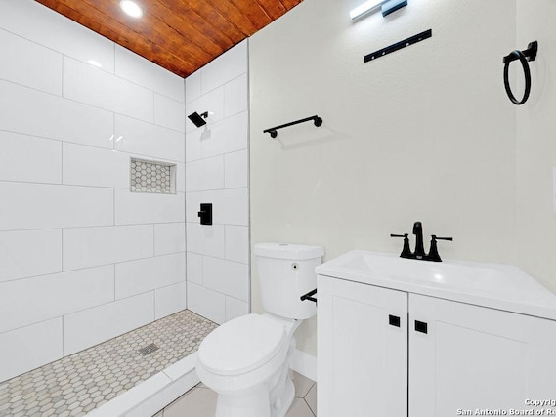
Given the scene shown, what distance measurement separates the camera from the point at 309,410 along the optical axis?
1.21 m

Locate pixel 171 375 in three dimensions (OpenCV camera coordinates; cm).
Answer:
(-60, 94, 132)

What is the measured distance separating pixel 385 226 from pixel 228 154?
1.27 metres

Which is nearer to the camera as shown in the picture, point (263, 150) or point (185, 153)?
point (263, 150)

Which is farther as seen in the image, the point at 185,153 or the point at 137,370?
the point at 185,153

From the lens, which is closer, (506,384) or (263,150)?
(506,384)

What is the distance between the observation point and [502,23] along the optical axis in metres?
0.90

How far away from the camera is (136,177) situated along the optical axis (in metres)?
1.93

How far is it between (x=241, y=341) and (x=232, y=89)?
1.73 meters

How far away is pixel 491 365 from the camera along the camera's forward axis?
22.7 inches

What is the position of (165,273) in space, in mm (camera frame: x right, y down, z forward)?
(-984, 574, 2056)

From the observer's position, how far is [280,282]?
1279 millimetres

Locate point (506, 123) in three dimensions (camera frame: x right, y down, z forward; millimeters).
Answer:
(868, -323, 899)

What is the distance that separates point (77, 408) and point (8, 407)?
34 centimetres

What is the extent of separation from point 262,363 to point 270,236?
0.79 m

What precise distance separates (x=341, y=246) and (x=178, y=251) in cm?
154

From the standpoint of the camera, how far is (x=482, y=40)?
0.94 m

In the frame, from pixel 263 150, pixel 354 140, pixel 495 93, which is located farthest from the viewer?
pixel 263 150

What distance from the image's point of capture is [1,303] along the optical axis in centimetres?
130

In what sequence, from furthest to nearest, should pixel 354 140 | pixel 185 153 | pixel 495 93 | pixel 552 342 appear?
pixel 185 153
pixel 354 140
pixel 495 93
pixel 552 342

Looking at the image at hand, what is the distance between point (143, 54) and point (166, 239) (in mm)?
1545

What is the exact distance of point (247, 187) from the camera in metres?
1.73

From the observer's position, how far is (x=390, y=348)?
712 millimetres
